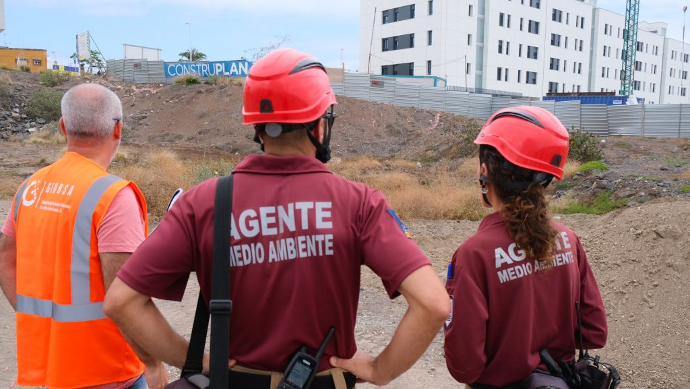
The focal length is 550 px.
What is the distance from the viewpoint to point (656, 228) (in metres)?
6.18

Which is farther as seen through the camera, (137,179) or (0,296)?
(137,179)

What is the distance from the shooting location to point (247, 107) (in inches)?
73.0

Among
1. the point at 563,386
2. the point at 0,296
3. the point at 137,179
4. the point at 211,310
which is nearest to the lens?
the point at 211,310

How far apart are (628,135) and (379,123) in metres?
14.2

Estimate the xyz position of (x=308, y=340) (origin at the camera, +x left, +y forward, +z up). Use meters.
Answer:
(0.11, 1.70, -0.45)

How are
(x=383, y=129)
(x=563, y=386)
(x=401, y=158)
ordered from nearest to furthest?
(x=563, y=386)
(x=401, y=158)
(x=383, y=129)

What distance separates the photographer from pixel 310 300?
66.3 inches

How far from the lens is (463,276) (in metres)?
2.12

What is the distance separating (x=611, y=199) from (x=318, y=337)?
12943mm

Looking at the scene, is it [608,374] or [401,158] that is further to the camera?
[401,158]

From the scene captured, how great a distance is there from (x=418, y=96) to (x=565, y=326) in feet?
125

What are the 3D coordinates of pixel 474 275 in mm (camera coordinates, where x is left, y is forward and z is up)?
(-503, 2125, -315)

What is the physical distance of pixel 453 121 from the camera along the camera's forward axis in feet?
115

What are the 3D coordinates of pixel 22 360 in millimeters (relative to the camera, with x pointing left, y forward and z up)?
(1419, 2400, -729)

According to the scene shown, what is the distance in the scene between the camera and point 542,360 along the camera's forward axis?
222cm

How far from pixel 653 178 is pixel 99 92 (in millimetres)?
14657

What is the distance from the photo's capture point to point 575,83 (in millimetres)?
64500

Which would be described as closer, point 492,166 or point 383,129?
point 492,166

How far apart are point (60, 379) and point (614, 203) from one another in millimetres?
12759

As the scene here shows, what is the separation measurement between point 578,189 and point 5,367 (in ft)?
43.5

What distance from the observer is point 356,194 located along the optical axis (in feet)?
5.58

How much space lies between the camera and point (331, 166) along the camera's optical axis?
21.9 metres
